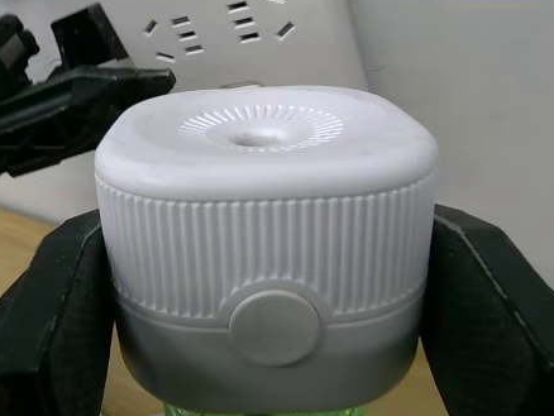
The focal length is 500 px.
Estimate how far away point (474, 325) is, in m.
0.069
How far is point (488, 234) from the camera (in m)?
0.076
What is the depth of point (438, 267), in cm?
8.1
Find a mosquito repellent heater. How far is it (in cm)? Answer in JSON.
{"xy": [266, 242], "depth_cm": 6.7}
